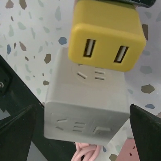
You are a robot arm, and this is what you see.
[request] gripper to the yellow cube plug at x=107, y=30: go left or go right?
[reply] Right
[request] How far across, left or right, is the white cube plug at x=87, y=99 from the jaws? A rough figure will do.
[reply] 3 mm right
